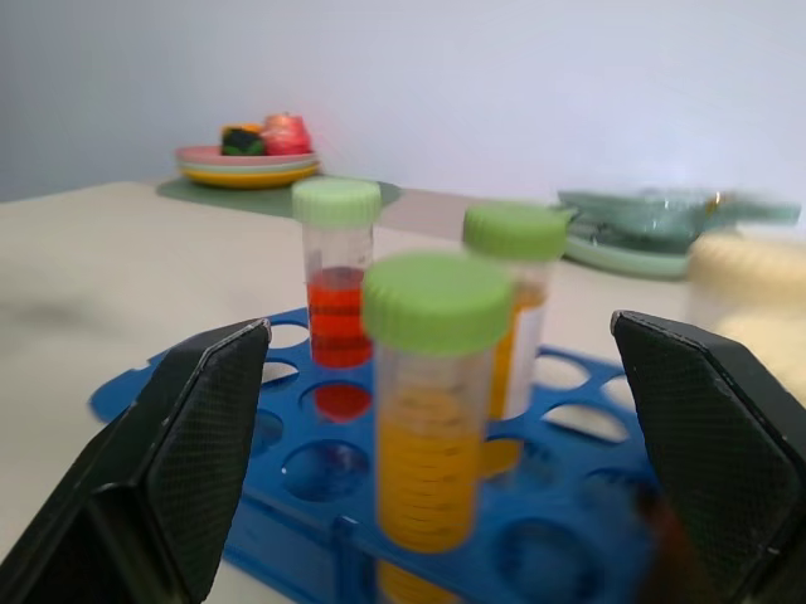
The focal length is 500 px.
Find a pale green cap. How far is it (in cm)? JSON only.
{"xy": [432, 302], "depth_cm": 10.6}
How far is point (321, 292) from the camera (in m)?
0.202
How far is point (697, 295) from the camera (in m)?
0.145
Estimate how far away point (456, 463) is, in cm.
12.7
